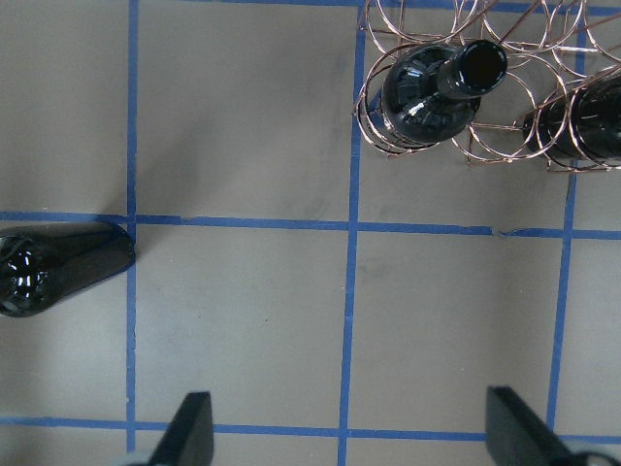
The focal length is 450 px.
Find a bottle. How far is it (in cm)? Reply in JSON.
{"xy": [434, 86], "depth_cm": 29.0}
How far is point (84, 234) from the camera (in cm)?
41.7
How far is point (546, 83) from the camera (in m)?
0.48
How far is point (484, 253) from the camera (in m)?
0.50
